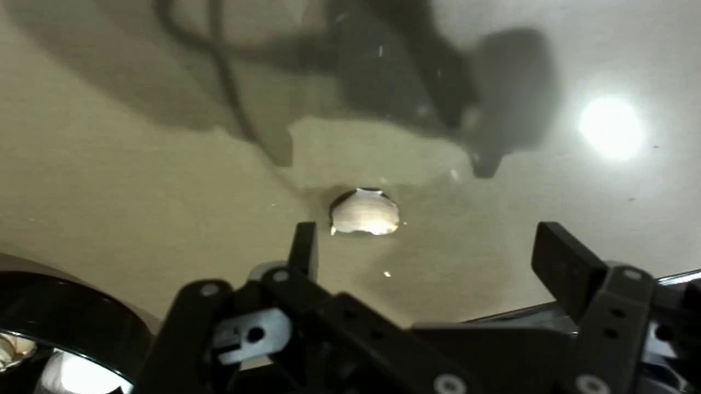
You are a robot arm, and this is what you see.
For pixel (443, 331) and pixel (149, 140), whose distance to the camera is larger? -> I think pixel (149, 140).
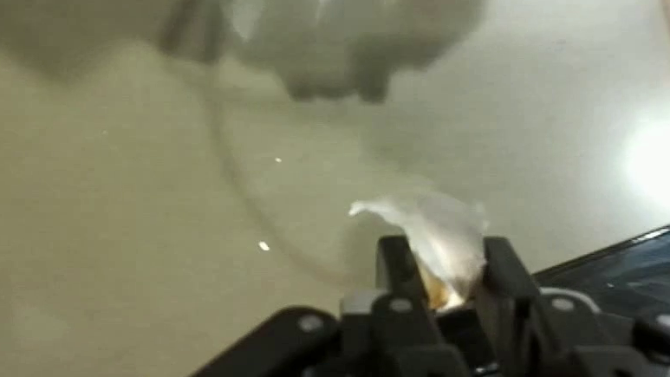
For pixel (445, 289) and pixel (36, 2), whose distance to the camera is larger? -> I think pixel (36, 2).
